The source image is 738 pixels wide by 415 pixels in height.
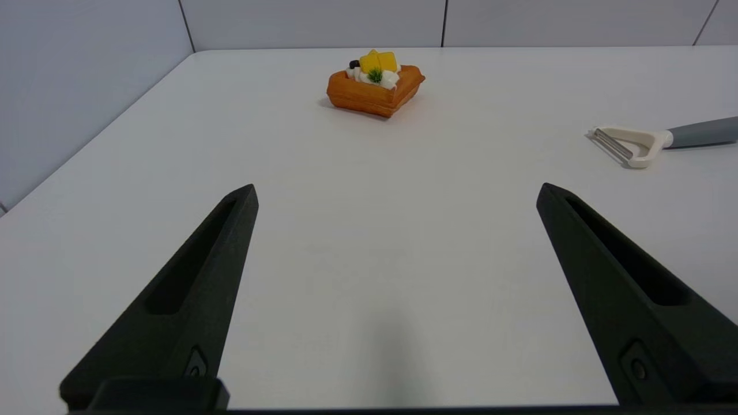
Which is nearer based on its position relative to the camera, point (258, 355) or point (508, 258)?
point (258, 355)

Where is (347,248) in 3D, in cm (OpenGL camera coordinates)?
(-1.9, -2.5, -26.0)

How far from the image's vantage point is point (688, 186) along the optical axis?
1.010 ft

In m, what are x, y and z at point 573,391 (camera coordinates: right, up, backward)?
(0.098, -0.089, -0.182)

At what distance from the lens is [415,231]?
0.890 ft

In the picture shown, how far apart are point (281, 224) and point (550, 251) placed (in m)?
0.193

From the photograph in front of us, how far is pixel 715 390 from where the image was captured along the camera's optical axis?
6.3 centimetres

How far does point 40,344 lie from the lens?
0.206 metres

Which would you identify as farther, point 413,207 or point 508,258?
point 413,207

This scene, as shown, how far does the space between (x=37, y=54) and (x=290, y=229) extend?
0.922 feet

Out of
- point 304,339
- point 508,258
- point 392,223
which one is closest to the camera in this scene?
point 304,339

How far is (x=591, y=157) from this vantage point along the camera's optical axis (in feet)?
1.131

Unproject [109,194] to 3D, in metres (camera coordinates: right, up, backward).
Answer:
(-0.222, 0.015, -0.310)

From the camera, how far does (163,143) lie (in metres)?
0.373

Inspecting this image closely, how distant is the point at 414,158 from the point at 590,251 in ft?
0.852

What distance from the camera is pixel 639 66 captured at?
0.525m

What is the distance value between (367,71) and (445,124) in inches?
3.91

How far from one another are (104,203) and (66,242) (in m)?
0.044

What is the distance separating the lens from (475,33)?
588 mm

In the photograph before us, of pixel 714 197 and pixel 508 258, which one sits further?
pixel 714 197

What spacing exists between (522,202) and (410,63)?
1.108ft

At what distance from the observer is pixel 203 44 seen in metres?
0.594

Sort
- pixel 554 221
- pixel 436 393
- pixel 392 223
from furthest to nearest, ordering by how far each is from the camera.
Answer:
pixel 392 223 → pixel 436 393 → pixel 554 221
